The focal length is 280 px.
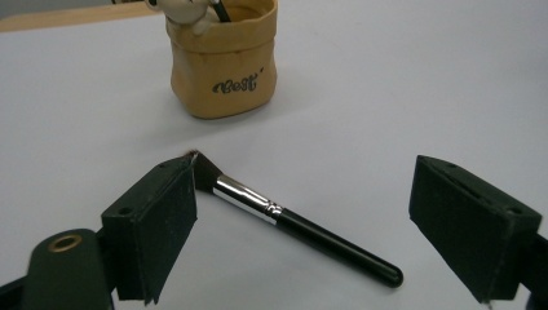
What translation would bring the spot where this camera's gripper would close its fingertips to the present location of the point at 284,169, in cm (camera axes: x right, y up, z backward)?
(-0.3, -0.4, -8.3)

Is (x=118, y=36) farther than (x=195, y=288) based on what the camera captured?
Yes

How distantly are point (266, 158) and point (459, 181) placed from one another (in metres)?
0.136

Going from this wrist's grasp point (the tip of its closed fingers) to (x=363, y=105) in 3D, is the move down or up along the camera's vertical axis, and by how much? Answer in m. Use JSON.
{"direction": "up", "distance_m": 0.049}

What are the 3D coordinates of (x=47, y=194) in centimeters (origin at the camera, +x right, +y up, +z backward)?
(-14.3, -2.6, -17.5)

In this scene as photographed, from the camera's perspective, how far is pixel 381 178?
193mm

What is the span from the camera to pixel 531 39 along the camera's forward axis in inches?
12.97

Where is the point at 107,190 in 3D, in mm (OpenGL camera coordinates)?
(-107, -24, -179)

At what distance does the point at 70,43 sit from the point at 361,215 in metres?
0.326

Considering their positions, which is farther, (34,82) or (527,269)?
(34,82)

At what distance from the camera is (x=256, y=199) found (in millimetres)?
168

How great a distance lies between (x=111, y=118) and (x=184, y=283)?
0.147 metres

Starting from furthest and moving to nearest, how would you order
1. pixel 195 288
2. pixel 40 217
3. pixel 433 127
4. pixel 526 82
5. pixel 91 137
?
pixel 526 82
pixel 433 127
pixel 91 137
pixel 40 217
pixel 195 288

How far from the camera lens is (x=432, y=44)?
0.313 m

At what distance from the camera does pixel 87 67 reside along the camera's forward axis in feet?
0.860

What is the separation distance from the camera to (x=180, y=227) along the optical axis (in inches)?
3.36

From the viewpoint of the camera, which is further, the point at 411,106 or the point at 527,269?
the point at 411,106

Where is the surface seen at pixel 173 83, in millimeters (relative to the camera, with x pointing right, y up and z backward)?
(-77, 55, -216)

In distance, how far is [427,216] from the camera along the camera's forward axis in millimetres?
89

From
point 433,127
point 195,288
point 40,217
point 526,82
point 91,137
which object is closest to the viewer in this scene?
point 195,288

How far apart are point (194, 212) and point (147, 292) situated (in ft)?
0.106

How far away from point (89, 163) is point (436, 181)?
0.678 feet

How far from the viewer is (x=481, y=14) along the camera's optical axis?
36.9 cm

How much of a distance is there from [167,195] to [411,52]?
0.311 metres

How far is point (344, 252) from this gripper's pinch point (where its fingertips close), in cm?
6.7

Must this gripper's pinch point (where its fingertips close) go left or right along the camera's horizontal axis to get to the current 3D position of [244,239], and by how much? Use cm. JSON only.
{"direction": "left", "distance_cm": 2.7}

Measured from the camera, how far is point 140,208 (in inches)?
2.58
